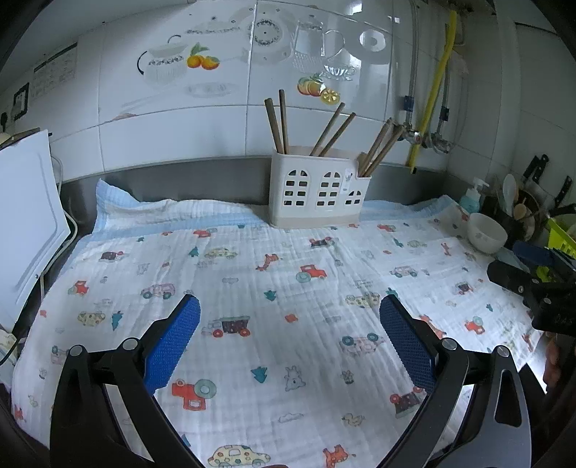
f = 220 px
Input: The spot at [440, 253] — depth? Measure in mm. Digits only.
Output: 386
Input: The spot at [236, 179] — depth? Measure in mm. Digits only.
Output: 443
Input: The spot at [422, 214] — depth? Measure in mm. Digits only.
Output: 536
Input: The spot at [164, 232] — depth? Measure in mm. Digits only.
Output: 375
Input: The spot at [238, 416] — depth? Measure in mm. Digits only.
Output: 146
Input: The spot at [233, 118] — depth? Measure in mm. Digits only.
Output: 392
